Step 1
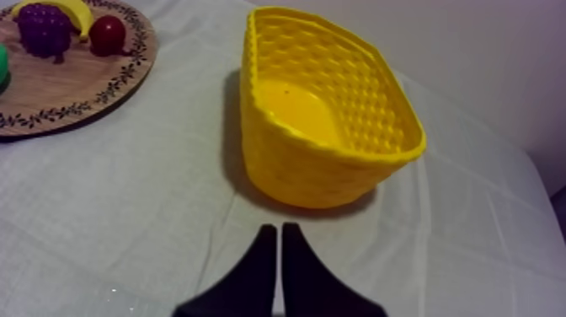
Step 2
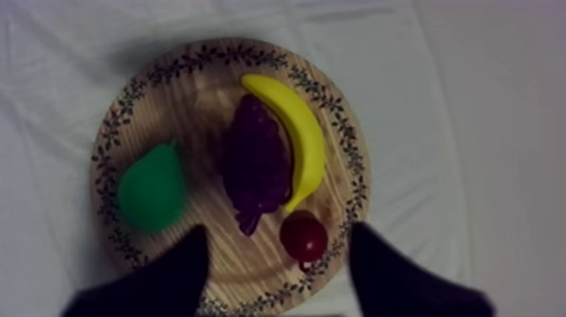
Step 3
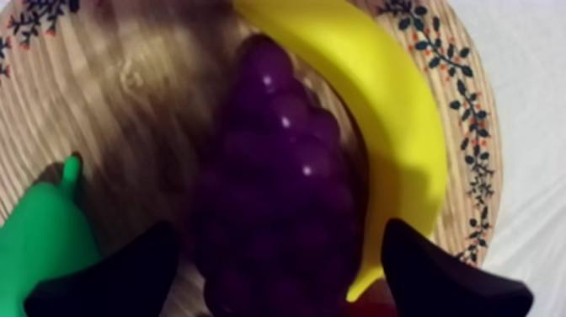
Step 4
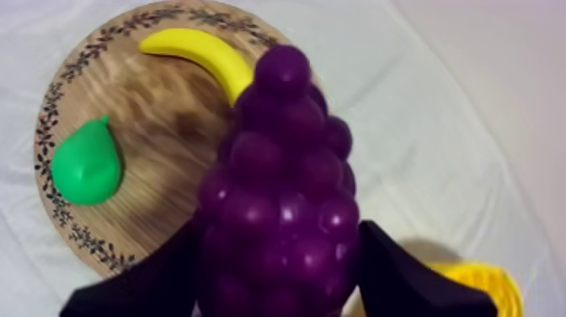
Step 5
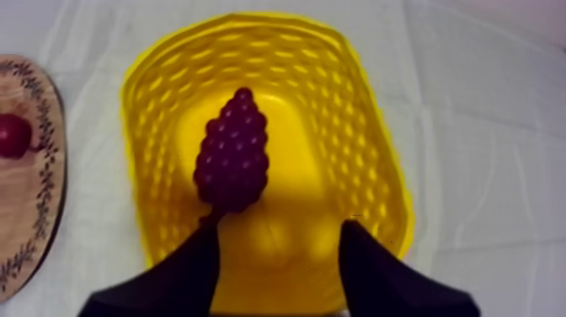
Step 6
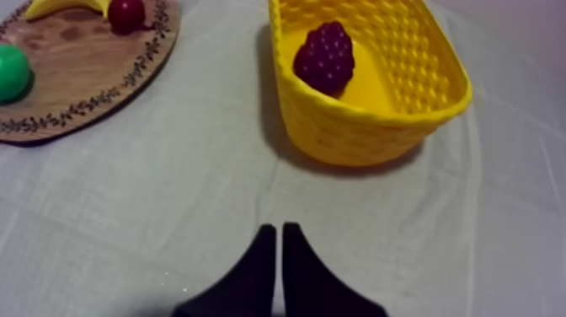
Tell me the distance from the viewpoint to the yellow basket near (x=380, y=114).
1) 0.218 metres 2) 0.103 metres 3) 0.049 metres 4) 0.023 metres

1

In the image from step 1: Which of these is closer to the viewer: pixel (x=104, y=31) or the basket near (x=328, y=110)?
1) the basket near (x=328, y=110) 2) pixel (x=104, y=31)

2

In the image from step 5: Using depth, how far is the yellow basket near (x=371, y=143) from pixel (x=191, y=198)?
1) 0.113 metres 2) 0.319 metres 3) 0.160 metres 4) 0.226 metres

3

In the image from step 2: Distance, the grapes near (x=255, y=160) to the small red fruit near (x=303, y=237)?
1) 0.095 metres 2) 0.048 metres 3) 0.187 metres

1

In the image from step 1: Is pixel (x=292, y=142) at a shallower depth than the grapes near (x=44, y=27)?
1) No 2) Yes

2

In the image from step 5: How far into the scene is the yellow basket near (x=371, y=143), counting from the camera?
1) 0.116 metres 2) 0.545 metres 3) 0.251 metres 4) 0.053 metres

3

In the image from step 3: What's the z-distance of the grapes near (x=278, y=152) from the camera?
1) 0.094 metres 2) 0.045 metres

1

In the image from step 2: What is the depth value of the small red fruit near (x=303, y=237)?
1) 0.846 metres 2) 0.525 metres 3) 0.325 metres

3

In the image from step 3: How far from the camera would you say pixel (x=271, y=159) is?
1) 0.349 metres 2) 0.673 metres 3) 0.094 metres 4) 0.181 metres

3

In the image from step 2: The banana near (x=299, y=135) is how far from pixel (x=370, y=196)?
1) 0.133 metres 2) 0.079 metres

1

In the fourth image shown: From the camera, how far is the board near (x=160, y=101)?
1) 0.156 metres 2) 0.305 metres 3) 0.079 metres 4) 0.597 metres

2

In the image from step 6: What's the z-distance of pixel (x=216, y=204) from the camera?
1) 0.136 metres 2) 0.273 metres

2

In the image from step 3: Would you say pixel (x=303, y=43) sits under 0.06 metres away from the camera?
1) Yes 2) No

2

